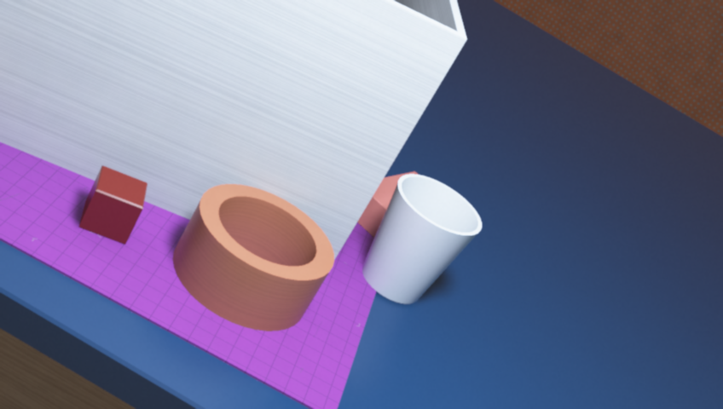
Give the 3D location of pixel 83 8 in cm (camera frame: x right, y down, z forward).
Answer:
(-18.8, -13.3, 79.5)

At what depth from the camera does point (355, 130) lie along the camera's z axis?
848mm

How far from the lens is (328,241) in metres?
0.856

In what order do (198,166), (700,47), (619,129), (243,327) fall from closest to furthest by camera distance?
(243,327) → (198,166) → (619,129) → (700,47)

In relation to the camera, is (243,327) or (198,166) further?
(198,166)

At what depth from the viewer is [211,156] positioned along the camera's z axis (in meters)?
0.855

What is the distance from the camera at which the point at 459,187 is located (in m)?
1.171

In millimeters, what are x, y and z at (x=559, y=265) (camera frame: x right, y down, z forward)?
(192, 59, 1135)

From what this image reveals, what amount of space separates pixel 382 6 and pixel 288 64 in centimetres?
7.8

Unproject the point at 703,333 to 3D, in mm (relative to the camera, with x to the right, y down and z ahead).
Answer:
(341, 129, 1169)

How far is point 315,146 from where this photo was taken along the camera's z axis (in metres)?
0.853

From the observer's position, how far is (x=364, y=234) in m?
0.994

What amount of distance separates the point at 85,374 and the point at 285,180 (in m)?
0.217

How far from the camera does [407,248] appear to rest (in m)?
0.900

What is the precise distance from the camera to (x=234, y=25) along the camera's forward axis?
0.804 metres

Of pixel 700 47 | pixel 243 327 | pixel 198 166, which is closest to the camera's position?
pixel 243 327

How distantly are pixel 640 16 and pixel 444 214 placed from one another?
3.457 meters

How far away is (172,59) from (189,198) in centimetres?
11.2

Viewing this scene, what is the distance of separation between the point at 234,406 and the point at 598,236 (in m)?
0.609

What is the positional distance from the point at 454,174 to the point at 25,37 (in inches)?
20.14

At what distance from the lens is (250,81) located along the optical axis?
32.50 inches
